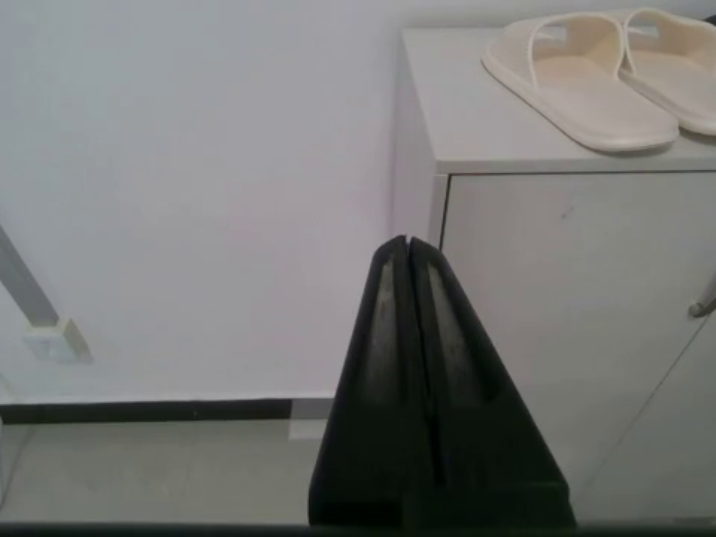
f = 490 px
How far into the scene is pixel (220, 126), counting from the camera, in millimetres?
521
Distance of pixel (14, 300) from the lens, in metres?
0.647
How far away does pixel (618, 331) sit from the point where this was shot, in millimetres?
383
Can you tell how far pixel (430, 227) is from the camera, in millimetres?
298
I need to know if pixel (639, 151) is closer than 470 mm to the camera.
yes
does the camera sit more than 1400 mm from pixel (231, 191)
no
